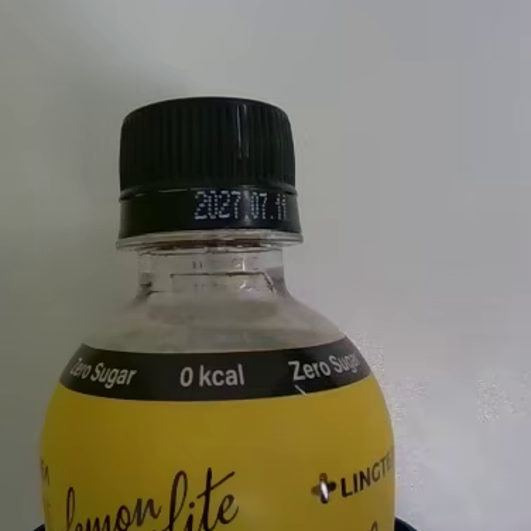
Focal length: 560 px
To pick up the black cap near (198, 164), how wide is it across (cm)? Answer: 3.1 centimeters
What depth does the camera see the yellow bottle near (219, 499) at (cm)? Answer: 8.0 centimeters
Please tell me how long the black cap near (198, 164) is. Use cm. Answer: 4.4 centimeters
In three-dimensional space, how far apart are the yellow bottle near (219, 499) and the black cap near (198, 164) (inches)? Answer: 3.2 inches
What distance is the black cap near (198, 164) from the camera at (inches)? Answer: 5.1 inches
